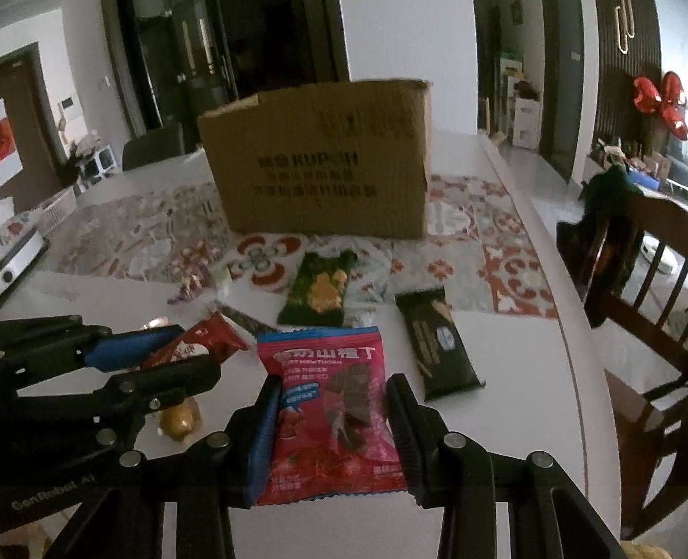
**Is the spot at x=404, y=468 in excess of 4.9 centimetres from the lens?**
Yes.

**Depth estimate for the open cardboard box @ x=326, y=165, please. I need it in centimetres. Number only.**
27.4

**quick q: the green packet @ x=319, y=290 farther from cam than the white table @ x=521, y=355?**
Yes.

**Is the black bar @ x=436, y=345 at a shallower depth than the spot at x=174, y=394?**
No.

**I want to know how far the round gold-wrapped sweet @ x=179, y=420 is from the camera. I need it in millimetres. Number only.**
166

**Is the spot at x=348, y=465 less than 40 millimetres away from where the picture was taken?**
No.

